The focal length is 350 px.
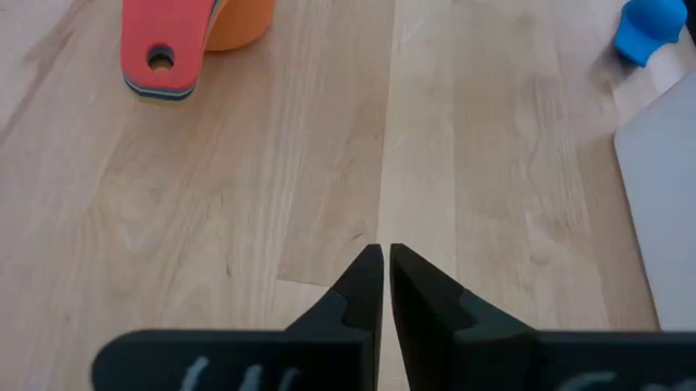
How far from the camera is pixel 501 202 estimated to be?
21.3 centimetres

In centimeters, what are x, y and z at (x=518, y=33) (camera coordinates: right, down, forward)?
(13.8, -13.5, 28.4)

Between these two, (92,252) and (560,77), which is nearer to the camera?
(92,252)

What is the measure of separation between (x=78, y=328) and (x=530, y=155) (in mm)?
261

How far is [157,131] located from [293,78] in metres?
0.083

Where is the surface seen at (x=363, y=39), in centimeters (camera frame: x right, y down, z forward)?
(1.1, -11.0, 24.3)

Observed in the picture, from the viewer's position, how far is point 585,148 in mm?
248

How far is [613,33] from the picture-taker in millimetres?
313

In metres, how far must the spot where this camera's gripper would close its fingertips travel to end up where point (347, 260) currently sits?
0.071

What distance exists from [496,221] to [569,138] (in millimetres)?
98

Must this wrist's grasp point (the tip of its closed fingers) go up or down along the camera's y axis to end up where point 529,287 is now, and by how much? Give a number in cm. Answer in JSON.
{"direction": "down", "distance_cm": 3.0}

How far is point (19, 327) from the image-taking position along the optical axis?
0.455 ft

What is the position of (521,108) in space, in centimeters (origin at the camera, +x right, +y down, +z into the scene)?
(12.3, -6.5, 25.0)

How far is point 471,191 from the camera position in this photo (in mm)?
212

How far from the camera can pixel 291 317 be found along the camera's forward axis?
162mm

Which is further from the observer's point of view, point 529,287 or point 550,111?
point 550,111

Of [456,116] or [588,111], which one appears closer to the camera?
[456,116]

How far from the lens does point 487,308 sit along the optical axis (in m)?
0.066

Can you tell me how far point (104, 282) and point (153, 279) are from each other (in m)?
0.019

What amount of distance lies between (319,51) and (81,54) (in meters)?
0.134

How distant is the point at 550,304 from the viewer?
19.3 cm

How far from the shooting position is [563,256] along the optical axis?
0.680 ft

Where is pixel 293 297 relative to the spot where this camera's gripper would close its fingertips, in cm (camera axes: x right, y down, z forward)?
(-3.6, 2.7, 5.7)

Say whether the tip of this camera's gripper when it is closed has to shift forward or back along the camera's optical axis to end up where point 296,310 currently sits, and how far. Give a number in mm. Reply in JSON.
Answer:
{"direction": "forward", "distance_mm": 55}

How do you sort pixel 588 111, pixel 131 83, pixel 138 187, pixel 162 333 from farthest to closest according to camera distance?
pixel 588 111
pixel 138 187
pixel 131 83
pixel 162 333

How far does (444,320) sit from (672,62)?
1.312 feet

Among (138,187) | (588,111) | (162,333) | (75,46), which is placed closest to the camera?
(162,333)
